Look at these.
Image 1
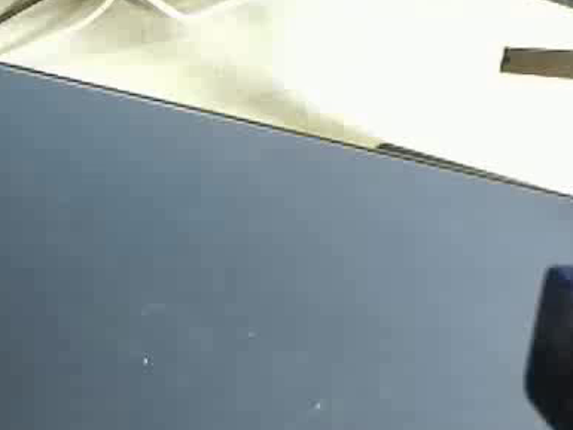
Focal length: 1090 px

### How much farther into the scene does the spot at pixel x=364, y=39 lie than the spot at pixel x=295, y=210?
31.7 inches

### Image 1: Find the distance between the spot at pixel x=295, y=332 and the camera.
22.5 inches

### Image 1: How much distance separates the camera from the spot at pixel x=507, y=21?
56.2 inches

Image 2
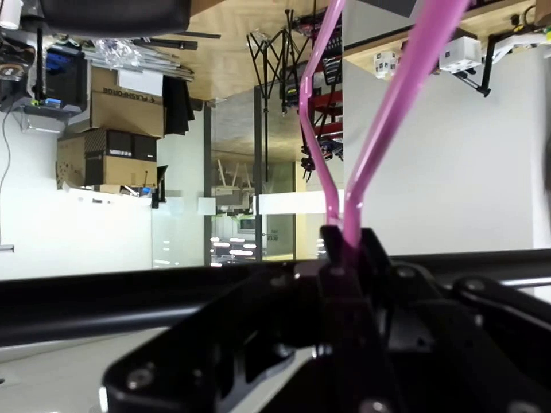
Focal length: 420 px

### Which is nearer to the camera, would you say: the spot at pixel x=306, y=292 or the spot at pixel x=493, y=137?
The spot at pixel x=306, y=292

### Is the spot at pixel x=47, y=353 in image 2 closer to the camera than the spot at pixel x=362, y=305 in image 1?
No

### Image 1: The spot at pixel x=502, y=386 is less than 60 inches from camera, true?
Yes

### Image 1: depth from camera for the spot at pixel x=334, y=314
22.8 inches

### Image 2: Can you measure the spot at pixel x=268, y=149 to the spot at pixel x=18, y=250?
97.6 inches

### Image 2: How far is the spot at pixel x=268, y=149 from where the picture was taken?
174.4 inches

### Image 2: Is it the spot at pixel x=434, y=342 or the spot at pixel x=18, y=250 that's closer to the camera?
The spot at pixel x=434, y=342

